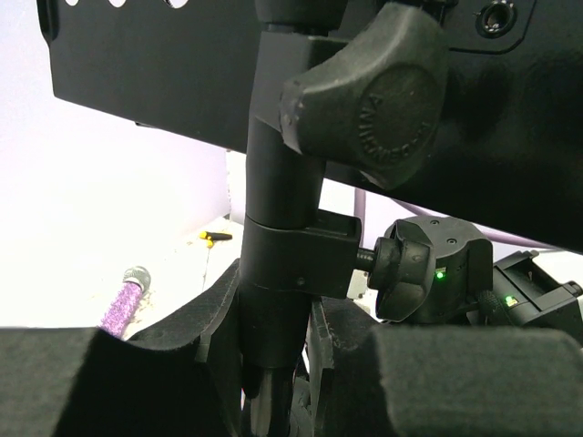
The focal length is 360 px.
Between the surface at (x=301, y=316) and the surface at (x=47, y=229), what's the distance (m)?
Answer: The distance is about 0.601m.
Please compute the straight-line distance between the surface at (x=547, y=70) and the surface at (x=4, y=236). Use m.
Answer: It's about 0.644m.
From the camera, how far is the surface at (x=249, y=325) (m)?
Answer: The depth is 0.108m.
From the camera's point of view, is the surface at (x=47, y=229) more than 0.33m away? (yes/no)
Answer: yes
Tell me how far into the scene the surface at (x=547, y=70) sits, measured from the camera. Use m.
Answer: 0.072m, roughly.
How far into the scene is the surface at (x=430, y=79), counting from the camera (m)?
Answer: That's 0.063m.
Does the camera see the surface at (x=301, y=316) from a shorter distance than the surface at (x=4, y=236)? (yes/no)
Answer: yes
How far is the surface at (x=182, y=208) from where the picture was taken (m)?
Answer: It's about 0.821m away.
